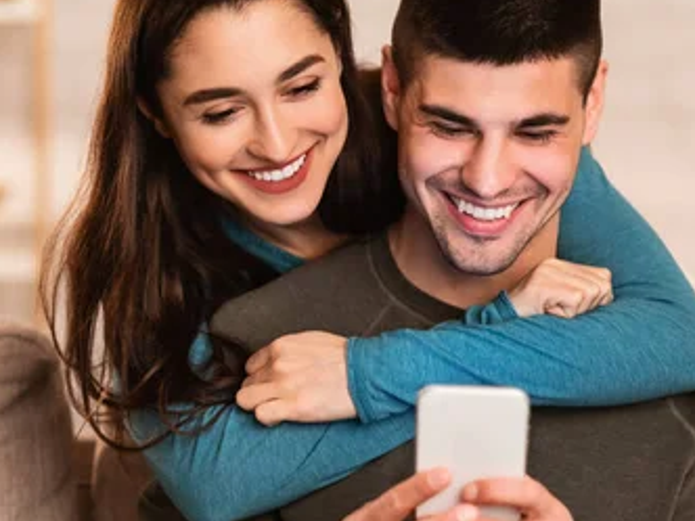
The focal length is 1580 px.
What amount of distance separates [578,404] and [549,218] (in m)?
0.18

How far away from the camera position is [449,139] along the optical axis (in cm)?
148

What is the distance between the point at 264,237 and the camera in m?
1.68

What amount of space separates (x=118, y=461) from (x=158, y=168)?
373mm

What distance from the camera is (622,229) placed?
1.61 metres

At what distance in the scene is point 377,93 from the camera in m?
1.71

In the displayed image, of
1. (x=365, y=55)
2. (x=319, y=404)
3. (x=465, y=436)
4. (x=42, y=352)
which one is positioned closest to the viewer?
(x=465, y=436)

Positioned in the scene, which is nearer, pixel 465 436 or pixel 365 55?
pixel 465 436

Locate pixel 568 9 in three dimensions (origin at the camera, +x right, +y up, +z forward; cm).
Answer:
(20, 23, 147)

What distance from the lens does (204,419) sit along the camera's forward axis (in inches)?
58.8

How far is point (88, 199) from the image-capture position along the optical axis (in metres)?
1.63

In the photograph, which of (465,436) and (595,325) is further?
(595,325)

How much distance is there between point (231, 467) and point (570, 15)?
0.52 meters

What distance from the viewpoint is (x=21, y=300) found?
3.61 metres

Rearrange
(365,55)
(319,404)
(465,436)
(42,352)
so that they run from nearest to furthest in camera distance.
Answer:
(465,436), (319,404), (42,352), (365,55)

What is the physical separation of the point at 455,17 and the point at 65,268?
0.50m

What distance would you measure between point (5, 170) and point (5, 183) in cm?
3

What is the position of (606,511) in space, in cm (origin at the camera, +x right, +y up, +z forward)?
(24, -24, 150)

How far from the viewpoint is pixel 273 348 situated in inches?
58.6

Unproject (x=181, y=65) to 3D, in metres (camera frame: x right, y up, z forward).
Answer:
(-0.16, 0.19, 1.53)

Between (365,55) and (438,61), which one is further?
(365,55)

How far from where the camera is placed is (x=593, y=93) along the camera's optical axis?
1551 mm

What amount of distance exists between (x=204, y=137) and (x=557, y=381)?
41cm
